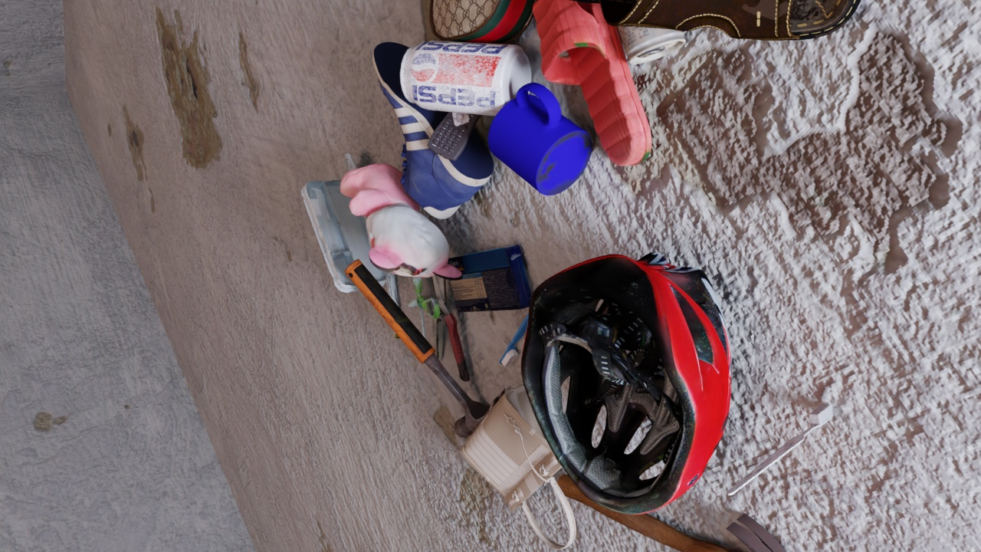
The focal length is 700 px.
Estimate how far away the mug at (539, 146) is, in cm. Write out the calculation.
Edge pixels: (503, 106), (579, 177)
Actual span parallel to the image plane: about 11.2 cm
Span in the image = sqrt((579 - 503)^2 + (177 - 106)^2) = 104 px
Depth = focal length * actual span / span in the image = 700 * 11.2 / 104 = 75.4 cm
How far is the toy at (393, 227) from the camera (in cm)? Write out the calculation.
Edge pixels: (370, 164), (420, 277)
Actual span parallel to the image plane: about 17.1 cm
Span in the image = sqrt((420 - 370)^2 + (277 - 164)^2) = 124 px
Depth = focal length * actual span / span in the image = 700 * 17.1 / 124 = 96.5 cm
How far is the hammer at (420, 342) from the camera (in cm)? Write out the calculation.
Edge pixels: (357, 259), (474, 428)
Actual span parallel to the image plane: about 30.5 cm
Span in the image = sqrt((474 - 357)^2 + (428 - 259)^2) = 206 px
Depth = focal length * actual span / span in the image = 700 * 30.5 / 206 = 103.6 cm
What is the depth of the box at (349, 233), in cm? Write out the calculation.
Edge pixels: (330, 180), (396, 301)
Actual span parallel to the image plane: about 21.8 cm
Span in the image = sqrt((396 - 330)^2 + (301 - 180)^2) = 138 px
Depth = focal length * actual span / span in the image = 700 * 21.8 / 138 = 110.6 cm
